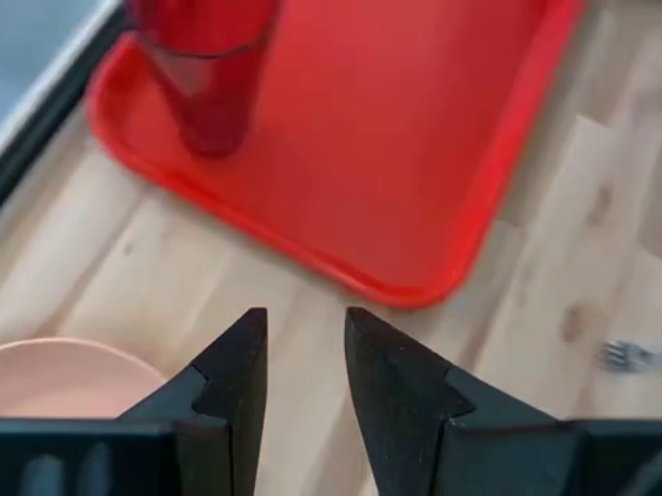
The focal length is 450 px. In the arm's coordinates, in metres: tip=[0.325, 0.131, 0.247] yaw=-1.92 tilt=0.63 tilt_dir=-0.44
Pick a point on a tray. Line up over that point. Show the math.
Tray: pixel (360, 181)
Going straight down, the gripper lands at: (264, 364)
Offset right in the image ≈ 0.085 m
Offset up in the image ≈ 0.158 m
Image right, in the arm's axes = (cos(yaw), sin(yaw)) = (cos(-1.92), sin(-1.92)) = (-0.342, -0.940)
Image up, in the arm's axes = (-sin(yaw), cos(yaw)) = (0.940, -0.342)
Move = offset right × image right + offset up × image up = 0.085 × (-0.342, -0.940) + 0.158 × (0.940, -0.342) = (0.119, -0.134) m
Goal = tip + move = (0.325, 0.131) + (0.119, -0.134) = (0.444, -0.003) m
Length of the move = √(0.119² + (-0.134)²) = 0.179 m
Already lined up (within 0.02 m)? 0.179 ≥ 0.02, so no
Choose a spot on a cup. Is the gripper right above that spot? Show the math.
Cup: pixel (204, 36)
Going straight down, the gripper lands at: (264, 364)
Offset right in the image ≈ -0.047 m
Offset up in the image ≈ 0.220 m
Image right, in the arm's axes = (cos(yaw), sin(yaw)) = (cos(-1.92), sin(-1.92)) = (-0.342, -0.940)
Image up, in the arm's axes = (-sin(yaw), cos(yaw)) = (0.940, -0.342)
Move = offset right × image right + offset up × image up = -0.047 × (-0.342, -0.940) + 0.220 × (0.940, -0.342) = (0.223, -0.031) m
Goal = tip + move = (0.325, 0.131) + (0.223, -0.031) = (0.548, 0.100) m
Length of the move = √(0.223² + (-0.031)²) = 0.225 m
Lined up (within 0.02 m)? 0.225 ≥ 0.02, so no
